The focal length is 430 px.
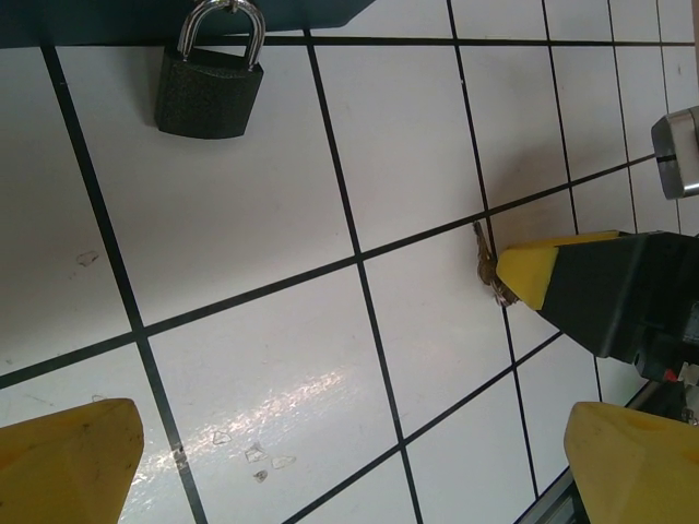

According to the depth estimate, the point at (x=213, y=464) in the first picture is 0.17 metres from the camera.
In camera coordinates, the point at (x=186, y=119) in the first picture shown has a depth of 0.15 metres.
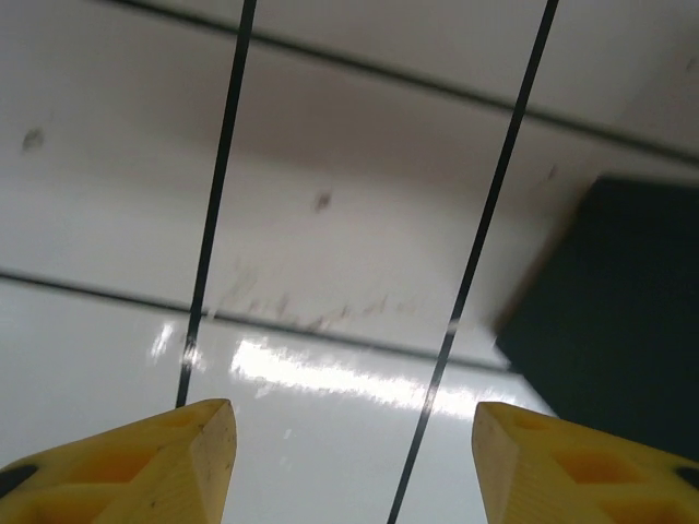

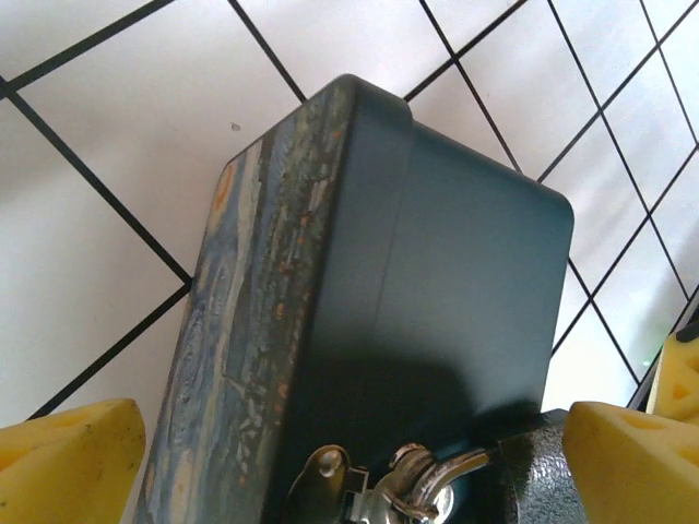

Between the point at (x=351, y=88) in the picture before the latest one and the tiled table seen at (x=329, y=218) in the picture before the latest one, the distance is 0.05 metres.
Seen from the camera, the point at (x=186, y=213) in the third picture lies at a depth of 0.19 metres.
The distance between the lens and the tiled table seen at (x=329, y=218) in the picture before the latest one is 0.16 metres.
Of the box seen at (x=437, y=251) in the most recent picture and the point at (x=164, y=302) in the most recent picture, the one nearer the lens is the box seen at (x=437, y=251) in the most recent picture.
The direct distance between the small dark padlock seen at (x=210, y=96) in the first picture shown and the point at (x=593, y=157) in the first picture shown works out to 0.31 metres.
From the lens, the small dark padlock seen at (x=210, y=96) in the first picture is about 0.14 metres away.
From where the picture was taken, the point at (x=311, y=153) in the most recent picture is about 0.10 metres away.
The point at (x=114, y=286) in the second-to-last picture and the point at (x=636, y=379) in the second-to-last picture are 0.17 metres apart.
